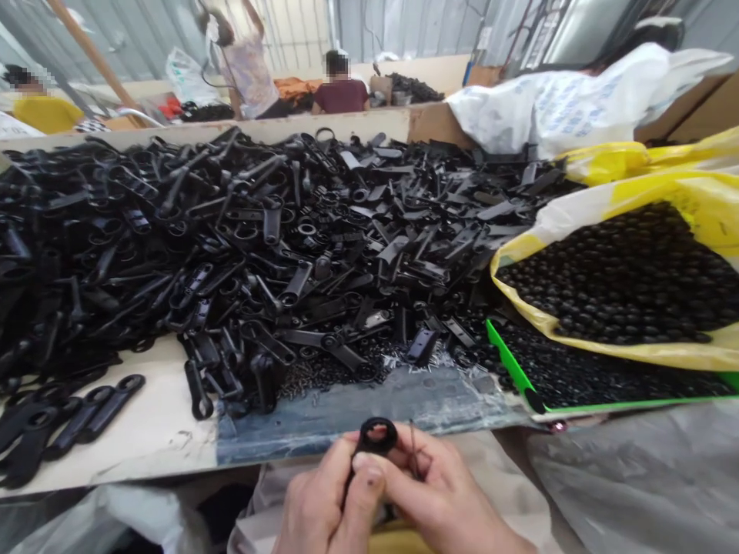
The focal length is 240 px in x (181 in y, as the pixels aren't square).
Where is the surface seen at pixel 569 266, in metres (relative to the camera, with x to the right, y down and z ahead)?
(0.301, -0.022, 0.398)

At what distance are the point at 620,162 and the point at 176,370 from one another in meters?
0.811

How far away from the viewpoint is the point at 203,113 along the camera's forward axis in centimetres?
175.1

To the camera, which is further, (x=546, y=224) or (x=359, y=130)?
(x=359, y=130)

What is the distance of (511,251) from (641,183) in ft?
0.483

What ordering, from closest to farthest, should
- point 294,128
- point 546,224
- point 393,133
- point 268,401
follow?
point 268,401, point 546,224, point 294,128, point 393,133

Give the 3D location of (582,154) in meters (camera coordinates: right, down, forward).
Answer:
(0.360, -0.277, 0.445)

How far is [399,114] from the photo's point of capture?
0.459m

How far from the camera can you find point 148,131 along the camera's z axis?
386 millimetres

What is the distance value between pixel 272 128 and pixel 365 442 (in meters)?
0.621

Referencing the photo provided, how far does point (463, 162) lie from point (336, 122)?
0.909 feet

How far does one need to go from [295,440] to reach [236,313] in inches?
8.65

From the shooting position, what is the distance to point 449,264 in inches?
13.59

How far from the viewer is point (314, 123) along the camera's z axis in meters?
0.434

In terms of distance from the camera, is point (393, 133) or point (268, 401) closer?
point (268, 401)

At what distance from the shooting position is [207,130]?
1.343 ft

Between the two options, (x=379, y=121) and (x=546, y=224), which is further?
(x=379, y=121)

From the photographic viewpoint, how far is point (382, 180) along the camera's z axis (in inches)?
17.41

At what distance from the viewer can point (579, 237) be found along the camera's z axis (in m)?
0.411

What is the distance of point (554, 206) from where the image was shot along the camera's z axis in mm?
332

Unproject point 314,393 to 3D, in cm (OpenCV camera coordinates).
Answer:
(-7.3, 20.1, 31.2)

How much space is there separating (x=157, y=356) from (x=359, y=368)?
315mm

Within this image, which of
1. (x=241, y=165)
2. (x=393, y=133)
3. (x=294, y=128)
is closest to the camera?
(x=241, y=165)
